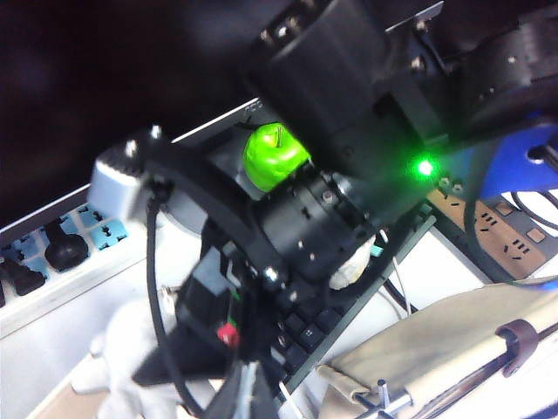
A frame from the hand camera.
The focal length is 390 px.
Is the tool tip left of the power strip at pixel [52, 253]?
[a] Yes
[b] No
b
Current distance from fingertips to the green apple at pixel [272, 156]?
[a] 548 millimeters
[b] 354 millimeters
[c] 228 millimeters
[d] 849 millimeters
b
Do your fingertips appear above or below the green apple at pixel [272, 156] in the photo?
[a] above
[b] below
b
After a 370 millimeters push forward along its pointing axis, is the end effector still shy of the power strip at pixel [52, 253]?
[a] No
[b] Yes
a
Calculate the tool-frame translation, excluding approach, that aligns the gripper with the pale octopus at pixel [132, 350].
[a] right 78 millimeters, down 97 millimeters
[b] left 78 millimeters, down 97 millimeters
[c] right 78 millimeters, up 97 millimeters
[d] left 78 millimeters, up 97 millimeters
b
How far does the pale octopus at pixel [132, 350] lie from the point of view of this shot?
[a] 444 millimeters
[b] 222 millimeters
b
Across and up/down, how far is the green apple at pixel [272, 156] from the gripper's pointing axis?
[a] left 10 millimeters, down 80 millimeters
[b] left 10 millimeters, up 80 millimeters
a
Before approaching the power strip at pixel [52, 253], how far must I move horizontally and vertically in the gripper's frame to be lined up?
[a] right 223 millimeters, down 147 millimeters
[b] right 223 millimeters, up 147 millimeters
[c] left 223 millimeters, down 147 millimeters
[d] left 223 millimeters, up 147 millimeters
c
